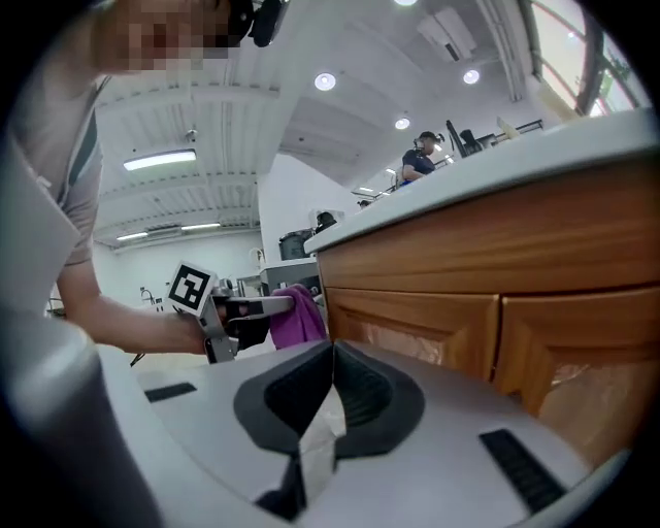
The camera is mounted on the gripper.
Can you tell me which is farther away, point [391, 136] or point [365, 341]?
Point [391, 136]

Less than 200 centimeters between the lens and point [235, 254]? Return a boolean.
False

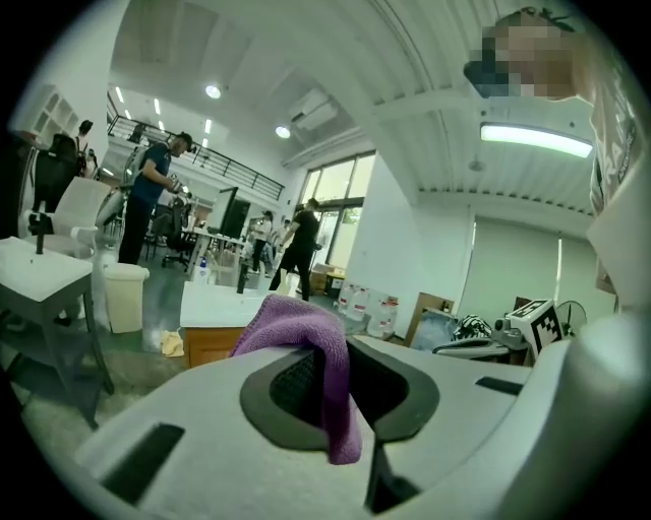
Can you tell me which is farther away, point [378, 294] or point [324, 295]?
Point [324, 295]

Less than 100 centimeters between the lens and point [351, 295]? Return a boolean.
False

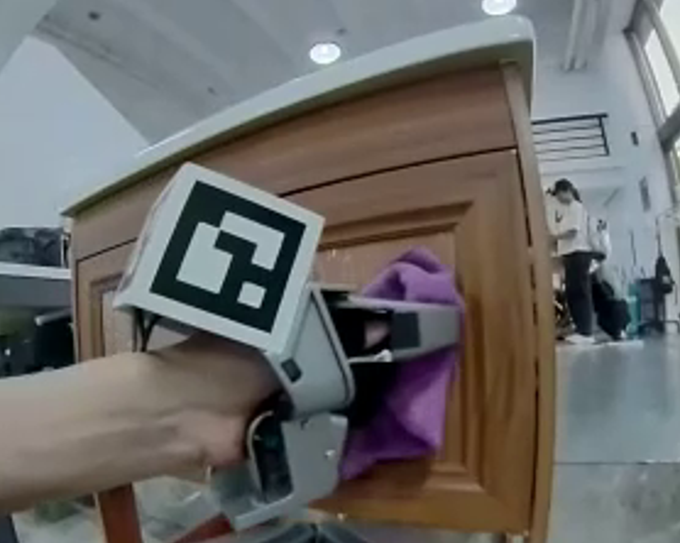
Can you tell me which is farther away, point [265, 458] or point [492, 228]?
Point [492, 228]

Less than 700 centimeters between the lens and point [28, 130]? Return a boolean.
True

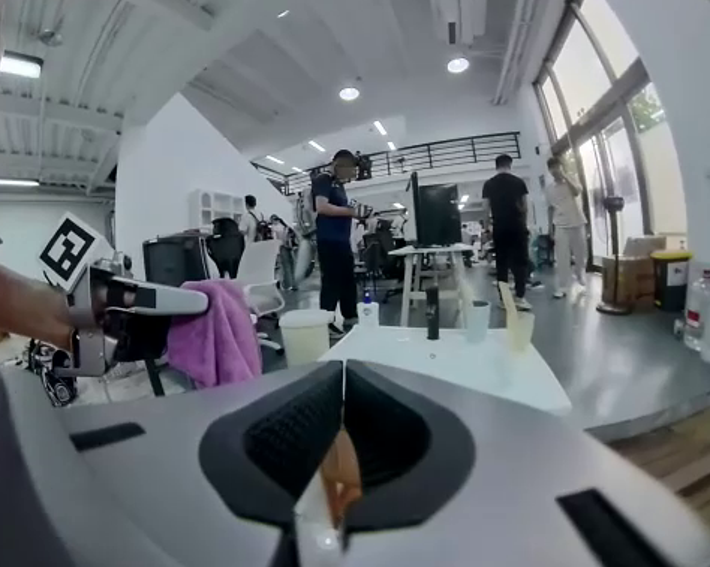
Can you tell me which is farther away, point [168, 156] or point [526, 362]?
Point [168, 156]

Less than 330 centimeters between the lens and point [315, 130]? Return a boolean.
False

